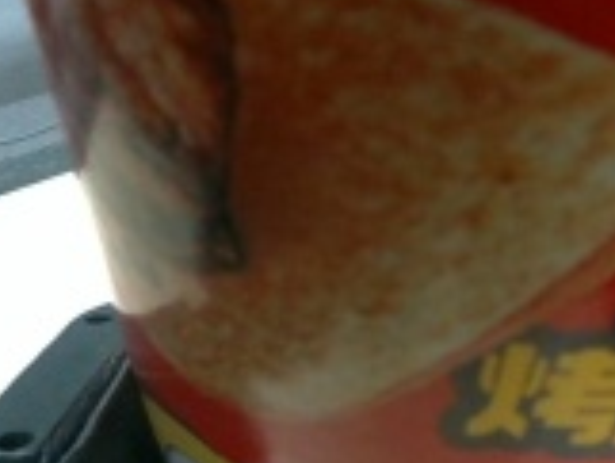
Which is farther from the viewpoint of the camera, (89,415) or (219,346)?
(89,415)

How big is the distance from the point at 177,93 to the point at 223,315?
15 millimetres

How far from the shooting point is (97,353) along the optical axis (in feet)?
0.281

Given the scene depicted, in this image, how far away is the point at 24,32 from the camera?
2082 mm

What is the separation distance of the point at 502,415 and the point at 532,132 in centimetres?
2.0

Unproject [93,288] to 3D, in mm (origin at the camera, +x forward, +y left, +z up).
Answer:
(394, 98, -27)

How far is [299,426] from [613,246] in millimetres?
25

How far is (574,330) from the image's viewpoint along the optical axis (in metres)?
0.047

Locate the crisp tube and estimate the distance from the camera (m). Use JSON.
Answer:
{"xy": [494, 262], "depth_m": 0.044}

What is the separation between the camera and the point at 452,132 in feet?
0.132

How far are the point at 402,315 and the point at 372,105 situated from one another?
13 millimetres

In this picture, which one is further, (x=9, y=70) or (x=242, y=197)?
(x=9, y=70)

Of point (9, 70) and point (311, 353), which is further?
point (9, 70)

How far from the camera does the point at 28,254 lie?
1.356 feet

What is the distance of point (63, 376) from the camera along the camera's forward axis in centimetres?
8.2

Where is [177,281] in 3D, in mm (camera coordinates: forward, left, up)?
(54, 8, -3)

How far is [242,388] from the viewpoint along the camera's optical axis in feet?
0.187

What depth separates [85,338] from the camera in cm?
9.0
